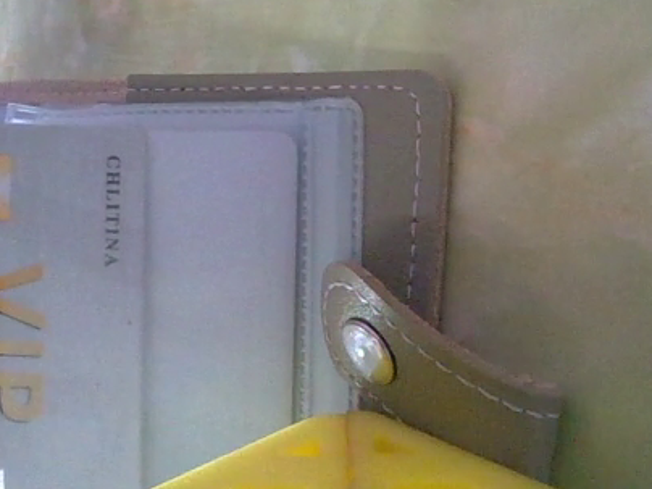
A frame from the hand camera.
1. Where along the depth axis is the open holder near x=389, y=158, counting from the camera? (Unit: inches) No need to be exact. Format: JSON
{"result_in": 4}
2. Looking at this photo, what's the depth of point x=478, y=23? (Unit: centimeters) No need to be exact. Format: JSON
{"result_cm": 8}
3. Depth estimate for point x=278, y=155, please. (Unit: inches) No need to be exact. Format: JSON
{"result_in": 4}
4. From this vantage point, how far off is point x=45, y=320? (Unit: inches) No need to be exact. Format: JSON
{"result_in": 4}
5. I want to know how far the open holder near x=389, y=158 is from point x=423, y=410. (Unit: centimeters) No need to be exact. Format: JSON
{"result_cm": 3}
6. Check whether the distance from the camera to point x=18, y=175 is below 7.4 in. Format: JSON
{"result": true}
